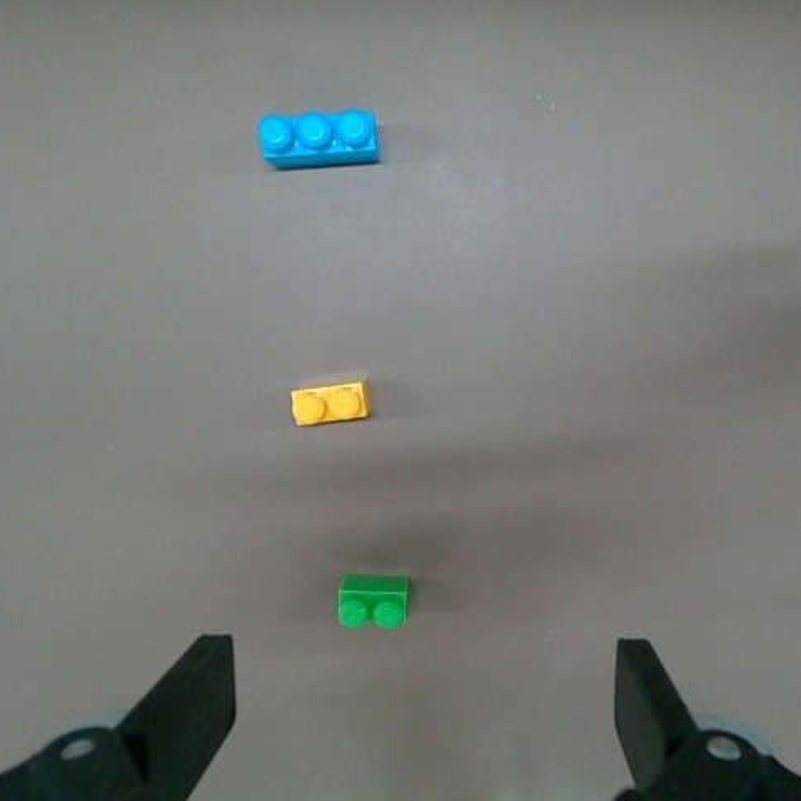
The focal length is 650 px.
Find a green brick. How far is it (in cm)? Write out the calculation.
Position in the image: (376, 599)
Edge pixels: (339, 600), (405, 602)
Apparent size = √((405 − 339)² + (602 − 600)²) = 66 px
True size ≈ 6.1 cm
Depth = focal length × true size ÷ apparent size = 650 × 6.1 ÷ 66 = 60.1 cm
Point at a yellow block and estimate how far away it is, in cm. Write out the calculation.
Position in the image: (342, 401)
Edge pixels: (292, 409), (368, 399)
Apparent size = √((368 − 292)² + (409 − 399)²) = 77 px
True size ≈ 6.6 cm
Depth = focal length × true size ÷ apparent size = 650 × 6.6 ÷ 77 = 55.7 cm
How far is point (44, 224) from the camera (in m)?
0.567
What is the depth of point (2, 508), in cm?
60.4
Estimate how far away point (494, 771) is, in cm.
67.6
